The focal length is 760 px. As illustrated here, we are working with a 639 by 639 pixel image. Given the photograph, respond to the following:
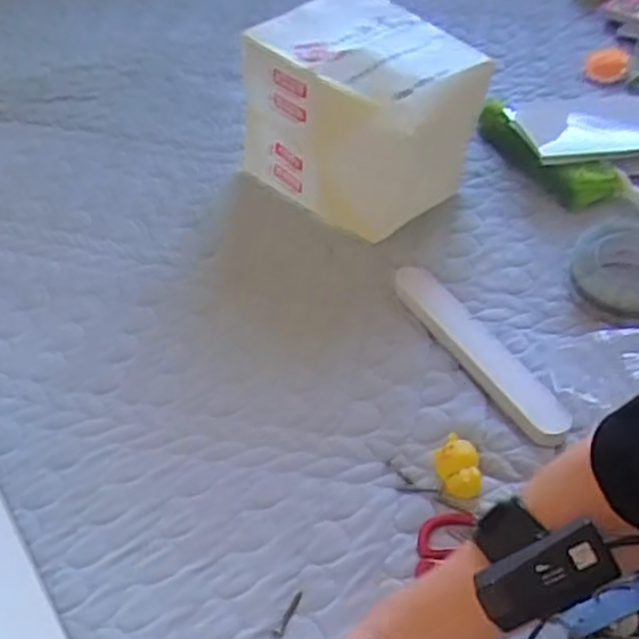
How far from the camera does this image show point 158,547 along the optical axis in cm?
63.3

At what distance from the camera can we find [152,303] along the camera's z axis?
828mm

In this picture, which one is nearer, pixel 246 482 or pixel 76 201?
pixel 246 482

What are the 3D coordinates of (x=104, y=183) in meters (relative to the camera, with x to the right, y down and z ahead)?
(-0.278, -0.174, 0.987)

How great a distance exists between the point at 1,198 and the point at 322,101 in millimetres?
431

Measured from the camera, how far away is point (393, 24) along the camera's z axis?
91.5 cm

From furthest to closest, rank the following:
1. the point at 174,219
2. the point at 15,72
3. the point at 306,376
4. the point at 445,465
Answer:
1. the point at 15,72
2. the point at 174,219
3. the point at 306,376
4. the point at 445,465

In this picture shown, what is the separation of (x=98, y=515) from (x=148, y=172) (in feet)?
1.673

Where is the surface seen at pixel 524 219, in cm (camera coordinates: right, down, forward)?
(24.2, -11.7, 91.9)

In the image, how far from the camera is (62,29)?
1106 millimetres

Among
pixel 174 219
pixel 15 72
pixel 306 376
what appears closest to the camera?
pixel 306 376

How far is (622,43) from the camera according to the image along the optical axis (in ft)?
3.809

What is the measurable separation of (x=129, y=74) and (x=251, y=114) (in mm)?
269

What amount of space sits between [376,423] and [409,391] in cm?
4.8

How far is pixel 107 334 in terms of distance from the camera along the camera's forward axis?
79.2 cm

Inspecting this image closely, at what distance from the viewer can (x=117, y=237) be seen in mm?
918

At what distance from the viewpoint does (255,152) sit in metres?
0.953

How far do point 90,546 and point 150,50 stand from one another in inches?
29.92

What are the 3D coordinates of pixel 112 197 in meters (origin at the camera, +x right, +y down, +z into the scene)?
(-0.262, -0.153, 0.965)

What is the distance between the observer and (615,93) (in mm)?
1116

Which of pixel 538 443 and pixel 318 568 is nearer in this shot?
pixel 318 568

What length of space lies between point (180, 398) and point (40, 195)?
0.399 meters

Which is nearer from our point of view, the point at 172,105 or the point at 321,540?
the point at 321,540
